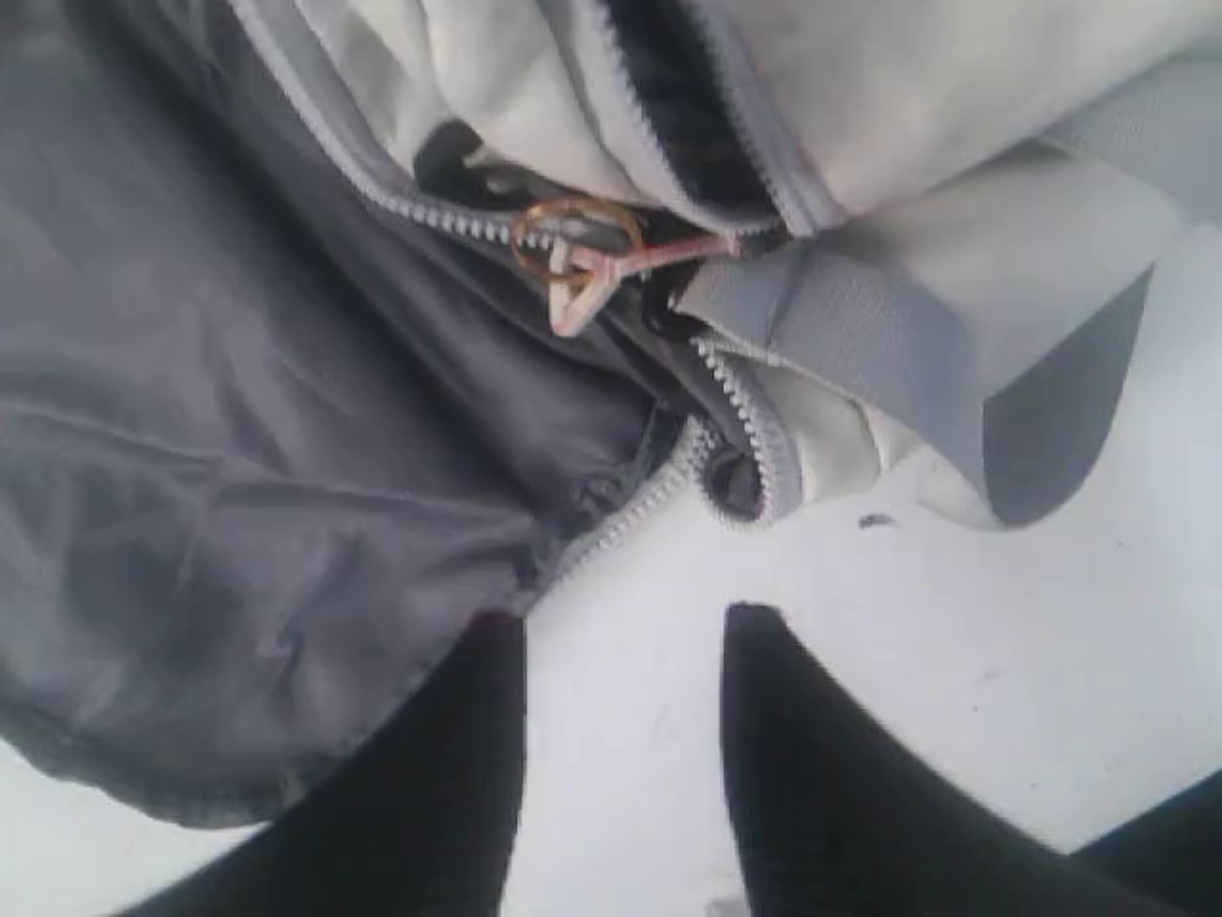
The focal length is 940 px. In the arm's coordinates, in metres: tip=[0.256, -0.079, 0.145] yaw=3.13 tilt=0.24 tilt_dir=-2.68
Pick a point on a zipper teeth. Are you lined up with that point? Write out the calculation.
Zipper teeth: at (736, 390)
Where the gripper would land: (503, 406)
Offset right in the picture ≈ 0.045 m
Offset up in the picture ≈ 0.016 m
Picture right, in the arm's axes = (cos(yaw), sin(yaw)) = (cos(3.13), sin(3.13)) = (-1.000, 0.012)
Picture up, in the arm's axes = (-sin(yaw), cos(yaw)) = (-0.012, -1.000)
Move = offset right · picture right + offset up · picture up = 0.045 · (-1.000, 0.012) + 0.016 · (-0.012, -1.000) = (-0.045, -0.015) m
Target = tip + move = (0.256, -0.079) + (-0.045, -0.015) = (0.211, -0.094) m
Length of the move = √((-0.045)² + (-0.015)²) = 0.047 m
Lined up (within 0.02 m)? 0.047 ≥ 0.02, so no
